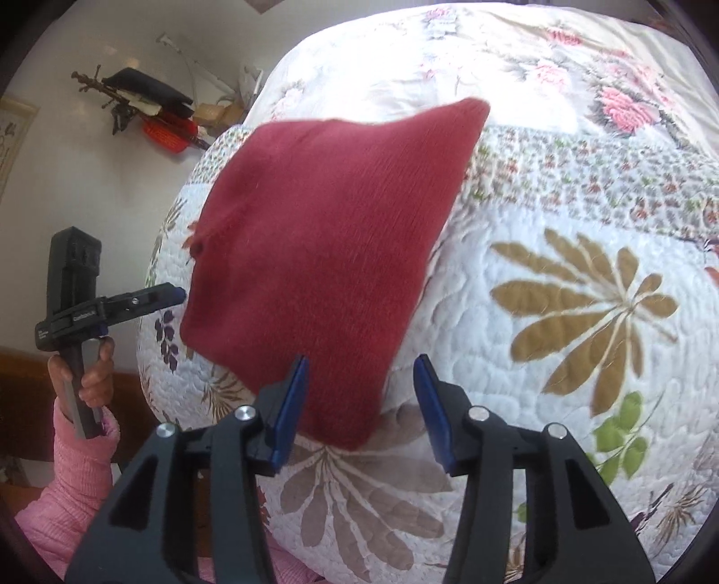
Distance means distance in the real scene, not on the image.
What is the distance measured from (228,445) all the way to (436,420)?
6.5 cm

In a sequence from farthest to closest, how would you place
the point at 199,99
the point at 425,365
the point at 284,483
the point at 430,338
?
the point at 199,99, the point at 284,483, the point at 430,338, the point at 425,365

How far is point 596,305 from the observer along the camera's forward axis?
123 mm

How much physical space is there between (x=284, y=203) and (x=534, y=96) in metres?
0.541

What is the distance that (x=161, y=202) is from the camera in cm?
178.4

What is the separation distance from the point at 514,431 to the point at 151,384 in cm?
50.0

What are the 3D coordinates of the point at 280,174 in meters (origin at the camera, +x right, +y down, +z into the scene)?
(-0.061, -0.091, 0.187)

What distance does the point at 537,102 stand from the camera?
346 mm

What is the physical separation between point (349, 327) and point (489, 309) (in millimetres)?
87

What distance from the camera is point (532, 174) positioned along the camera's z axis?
0.766 ft

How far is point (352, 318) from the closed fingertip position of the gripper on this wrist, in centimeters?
2.6

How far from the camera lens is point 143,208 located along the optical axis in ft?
5.390

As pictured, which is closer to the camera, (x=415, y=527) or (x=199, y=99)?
(x=415, y=527)

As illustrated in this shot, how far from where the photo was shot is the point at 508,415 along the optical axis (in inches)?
4.93

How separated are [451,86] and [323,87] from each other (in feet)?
1.449

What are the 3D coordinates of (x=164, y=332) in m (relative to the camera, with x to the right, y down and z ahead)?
(-0.296, 0.056, 0.333)

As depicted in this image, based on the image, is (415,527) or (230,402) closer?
(415,527)

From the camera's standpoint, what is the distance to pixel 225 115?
182.4 cm

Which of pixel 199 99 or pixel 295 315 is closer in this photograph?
pixel 295 315

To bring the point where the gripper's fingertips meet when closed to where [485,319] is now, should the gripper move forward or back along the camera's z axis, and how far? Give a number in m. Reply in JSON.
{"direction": "forward", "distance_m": 0.023}

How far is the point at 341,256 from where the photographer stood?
0.138 meters

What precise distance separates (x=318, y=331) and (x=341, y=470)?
108mm

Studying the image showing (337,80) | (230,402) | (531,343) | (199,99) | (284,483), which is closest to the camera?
(531,343)

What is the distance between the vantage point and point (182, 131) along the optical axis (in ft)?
5.064

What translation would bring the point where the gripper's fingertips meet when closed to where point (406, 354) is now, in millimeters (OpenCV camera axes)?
(26, -1, 33)

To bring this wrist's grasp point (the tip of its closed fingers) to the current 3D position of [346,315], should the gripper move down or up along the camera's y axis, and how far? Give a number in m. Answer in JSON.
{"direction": "up", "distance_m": 0.027}

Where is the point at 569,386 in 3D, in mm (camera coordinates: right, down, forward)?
(115, 50, 114)
